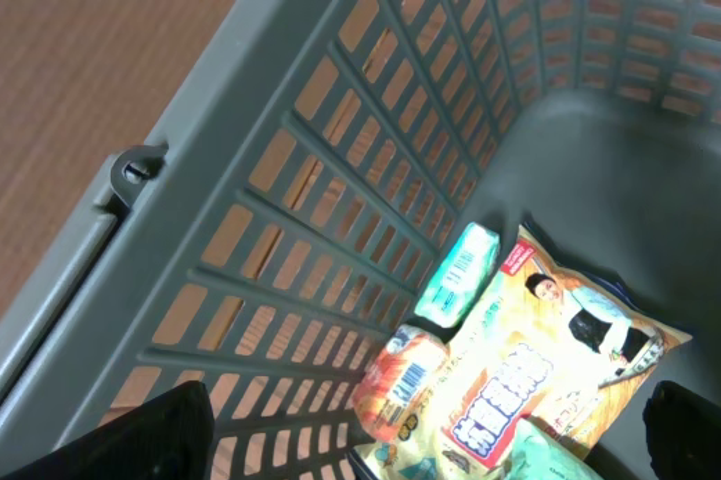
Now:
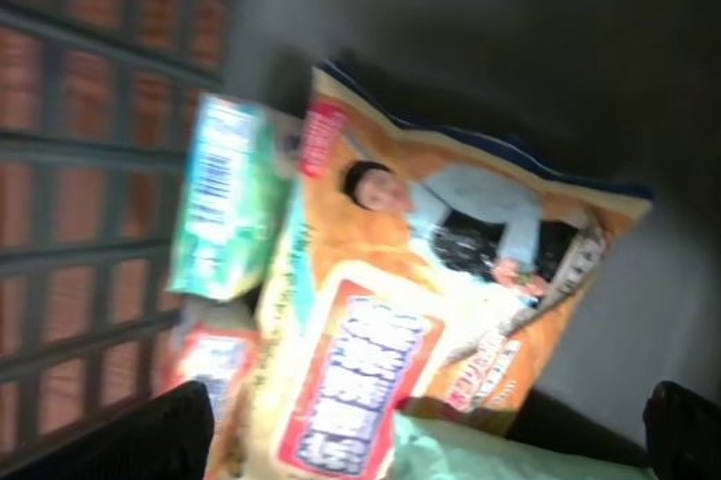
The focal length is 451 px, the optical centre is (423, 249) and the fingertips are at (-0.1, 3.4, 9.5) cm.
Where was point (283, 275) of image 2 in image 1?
[479, 322]
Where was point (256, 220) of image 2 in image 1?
[473, 289]
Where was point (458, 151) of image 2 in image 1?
[589, 283]
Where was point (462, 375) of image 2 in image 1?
[566, 408]
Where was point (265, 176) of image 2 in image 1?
[485, 268]
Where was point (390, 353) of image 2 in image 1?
[529, 380]
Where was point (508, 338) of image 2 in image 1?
[599, 390]
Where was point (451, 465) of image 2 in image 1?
[552, 456]
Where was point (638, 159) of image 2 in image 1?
[686, 318]
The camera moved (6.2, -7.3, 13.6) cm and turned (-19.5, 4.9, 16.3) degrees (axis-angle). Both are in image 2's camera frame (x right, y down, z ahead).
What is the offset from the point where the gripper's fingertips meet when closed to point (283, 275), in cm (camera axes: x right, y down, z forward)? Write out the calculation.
Same point in image 1: (479, 322)
Lens distortion: small
Corrected for the turn = (479, 322) rotated by (19.5, -4.9, -16.3) degrees = (437, 156)
Disparity in x = 437 − 283 = 154 px
Pixels from centre = 437 − 423 = 14 px
Depth = (focal length × move right − pixels from centre × move ahead) ÷ disparity = (451 × 6.2 − 14 × 13.6) ÷ 154 = (2796.2 − 190.4) ÷ 154 = 2605.8 ÷ 154 = 16.9 cm
Right of the camera = (x − centre x) × depth ÷ focal length = (283 − 423) × 16.9 ÷ 451 = -5.2 cm
Down from the camera = (y − centre y) × depth ÷ focal length = (275 − 249) × 16.9 ÷ 451 = 1.0 cm
Offset = (right, down, depth) − fingertips = (-5.2, 1.0, 16.9) − (-0.1, 3.4, 9.5) = (-5.1, -2.4, 7.4) cm
Between the fingers? no
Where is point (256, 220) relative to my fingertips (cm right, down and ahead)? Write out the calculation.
Same point in image 1: (473, 289)
Lens distortion: small
Corrected for the turn = (473, 289) rotated by (19.5, -4.9, -16.3) degrees = (423, 124)
Disparity in x = 423 − 256 = 167 px
Pixels from centre = 423 − 423 = 0 px
Depth = (focal length × move right − pixels from centre × move ahead) ÷ disparity = (451 × 6.2 − 0 × 13.6) ÷ 167 = (2796.2 − 0) ÷ 167 = 2796.2 ÷ 167 = 16.7 cm
Right of the camera = (x − centre x) × depth ÷ focal length = (256 − 423) × 16.7 ÷ 451 = -6.2 cm
Down from the camera = (y − centre y) × depth ÷ focal length = (220 − 249) × 16.7 ÷ 451 = -1.1 cm
Offset = (right, down, depth) − fingertips = (-6.2, -1.1, 16.7) − (-0.1, 3.4, 9.5) = (-6.1, -4.5, 7.2) cm
Between the fingers? no
